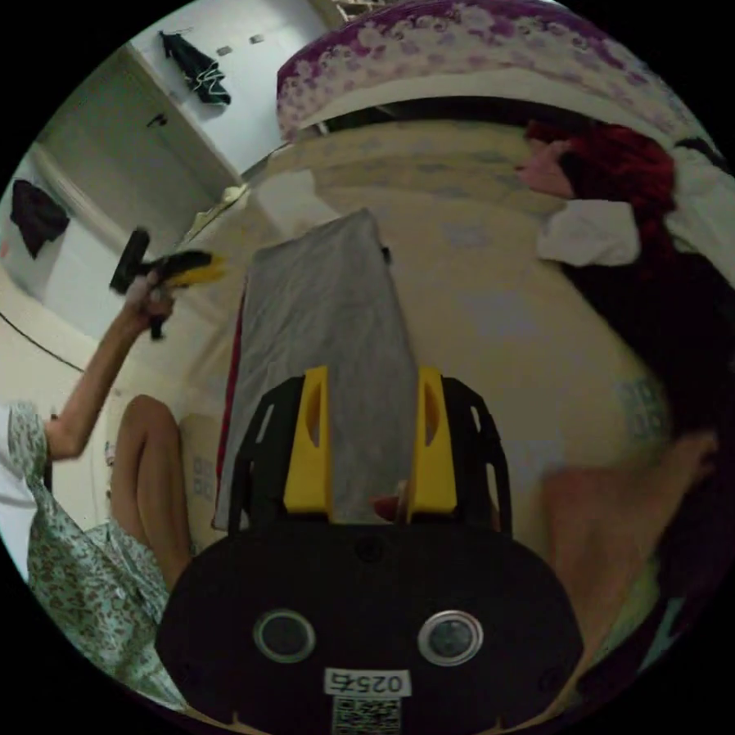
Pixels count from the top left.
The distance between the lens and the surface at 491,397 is 0.214 metres.
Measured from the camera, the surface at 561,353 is 0.200 metres away.
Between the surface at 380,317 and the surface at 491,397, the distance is 0.167 metres.
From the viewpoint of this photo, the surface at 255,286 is 0.443 metres away.
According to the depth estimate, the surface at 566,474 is 0.134 metres from the camera.
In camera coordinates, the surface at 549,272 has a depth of 0.239 metres.
